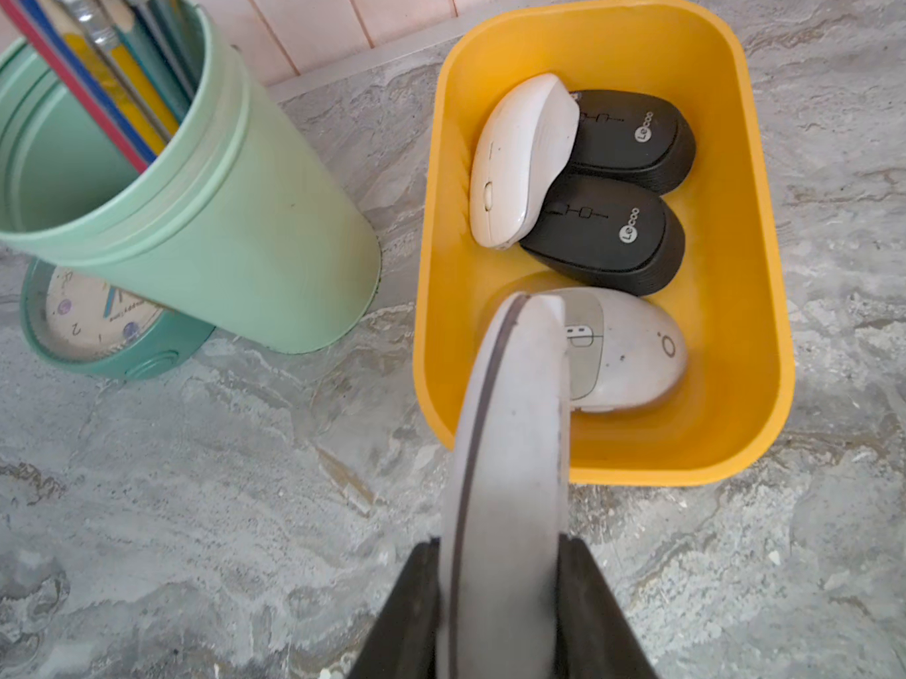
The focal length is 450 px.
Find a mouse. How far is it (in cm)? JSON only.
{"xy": [634, 351], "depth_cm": 21.5}
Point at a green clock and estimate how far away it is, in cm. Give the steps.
Pixel: (93, 315)
Endpoints: (19, 302), (187, 358)
Apparent span = √((187 − 19)² + (358 − 302)²) = 177 px
Physical span ≈ 10.6 cm
Distance from the camera = focal length × physical span / apparent span = 450 × 10.6 / 177 = 26.9 cm
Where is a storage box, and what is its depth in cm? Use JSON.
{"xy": [748, 282], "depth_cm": 20.1}
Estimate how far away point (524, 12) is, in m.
0.251
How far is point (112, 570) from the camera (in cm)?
26.0
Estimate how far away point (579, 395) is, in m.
0.211
